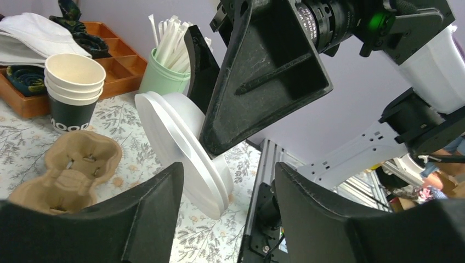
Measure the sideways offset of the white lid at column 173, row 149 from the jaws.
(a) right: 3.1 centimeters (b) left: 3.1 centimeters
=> (b)
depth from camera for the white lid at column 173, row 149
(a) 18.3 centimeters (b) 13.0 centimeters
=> (b)
